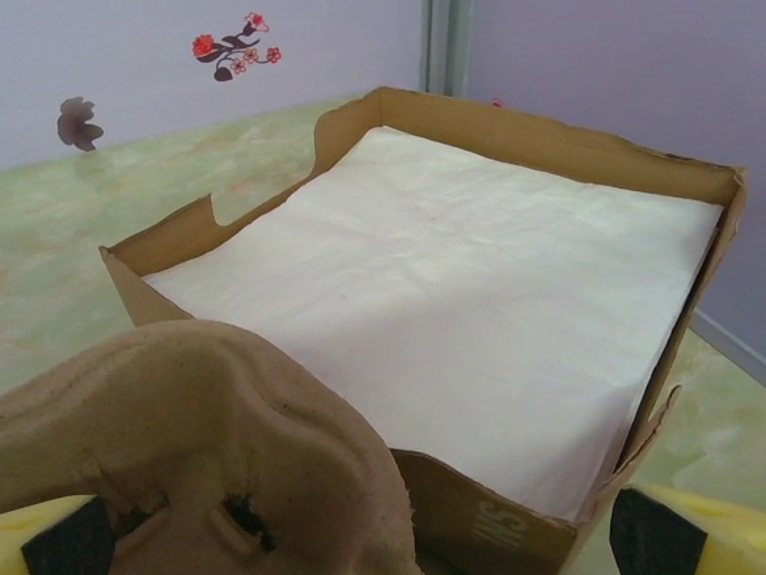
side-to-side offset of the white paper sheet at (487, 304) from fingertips 2.1 in right
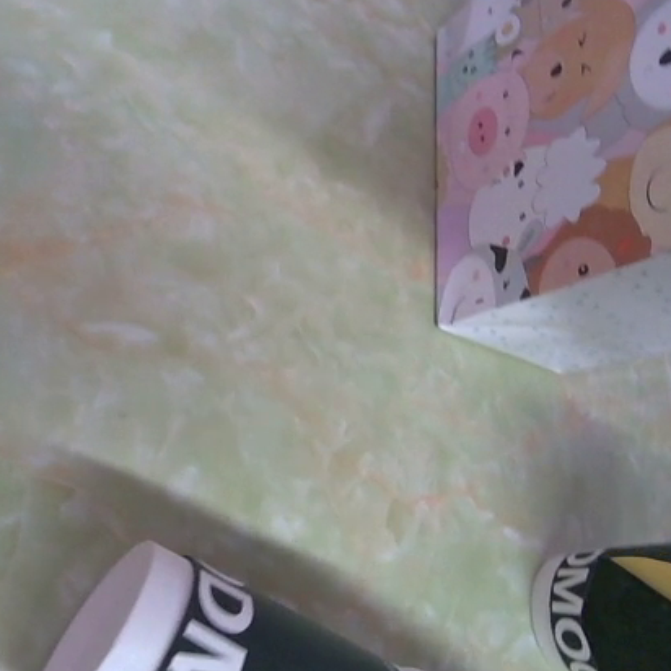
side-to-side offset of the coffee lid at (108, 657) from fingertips 1.6 in left
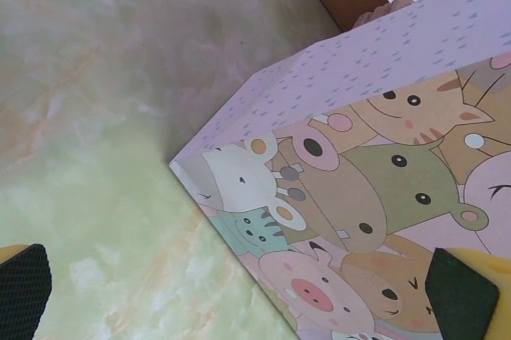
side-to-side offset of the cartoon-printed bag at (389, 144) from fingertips 2.1 in right
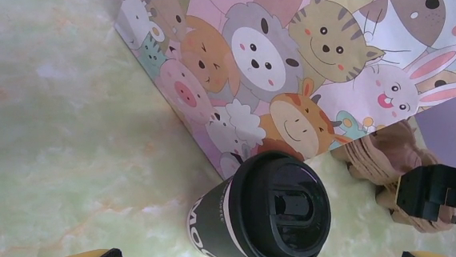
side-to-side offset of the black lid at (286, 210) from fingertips 0.7 in right
